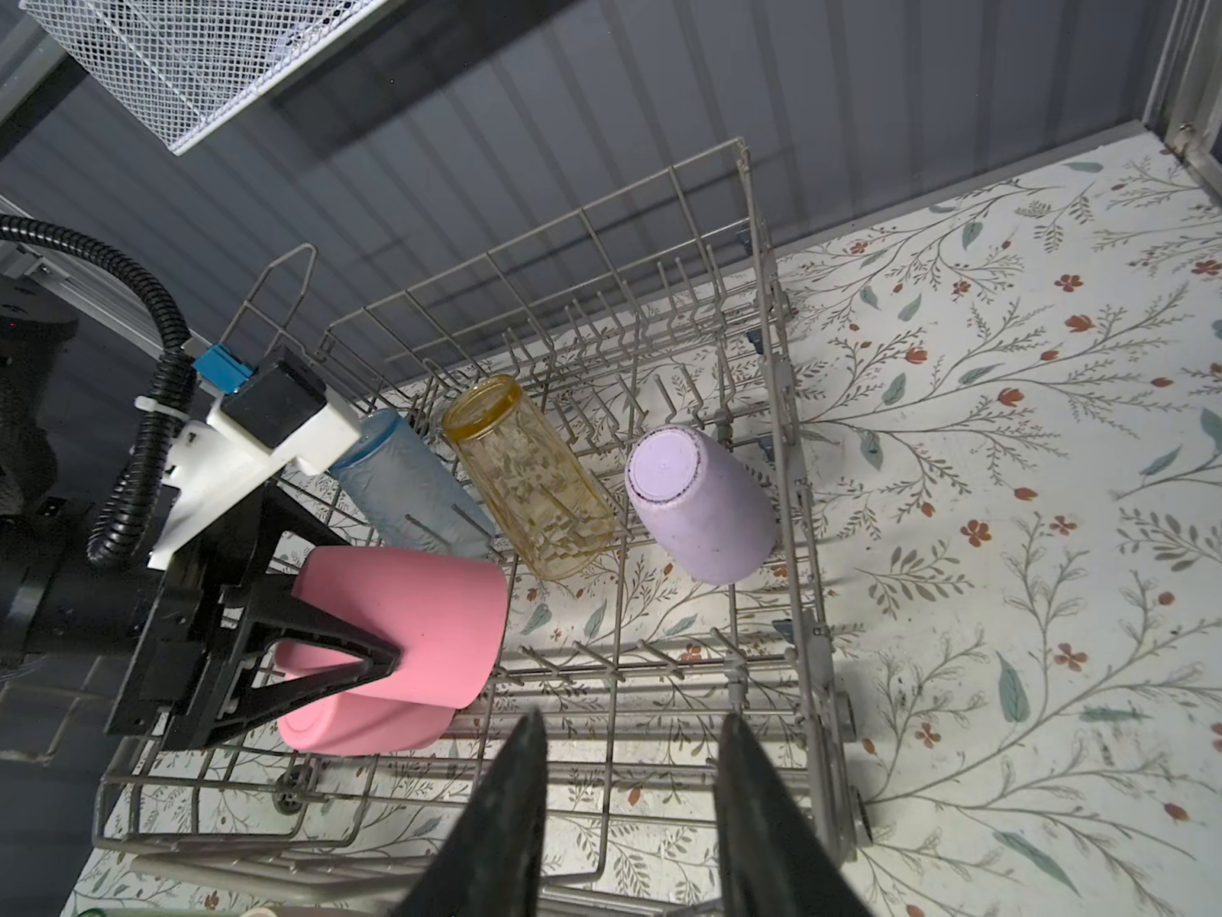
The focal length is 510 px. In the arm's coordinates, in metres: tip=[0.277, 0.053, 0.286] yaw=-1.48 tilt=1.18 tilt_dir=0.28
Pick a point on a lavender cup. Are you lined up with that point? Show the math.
Lavender cup: at (700, 501)
Where the gripper would land, going straight down: (844, 845)
Error right in the picture ≈ -0.024 m
Error up in the picture ≈ 0.135 m
Picture right, in the arm's axes = (cos(yaw), sin(yaw)) = (cos(-1.48), sin(-1.48)) = (0.091, -0.996)
Picture up, in the arm's axes = (-sin(yaw), cos(yaw)) = (0.996, 0.091)
Move = error right × picture right + error up × picture up = -0.024 × (0.091, -0.996) + 0.135 × (0.996, 0.091) = (0.132, 0.036) m
New position = tip + move = (0.277, 0.053) + (0.132, 0.036) = (0.409, 0.089) m
Distance to move = √(0.132² + 0.036²) = 0.137 m
Lined up (within 0.02 m)? 0.137 ≥ 0.02, so no
